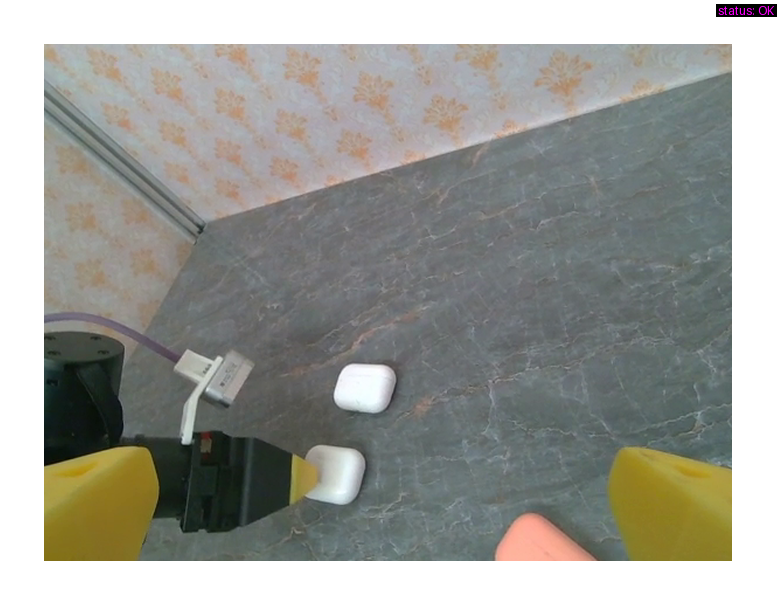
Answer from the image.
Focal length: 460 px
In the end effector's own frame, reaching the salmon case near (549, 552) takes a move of ten centimetres to the right, eighteen centimetres down and ten centimetres forward.
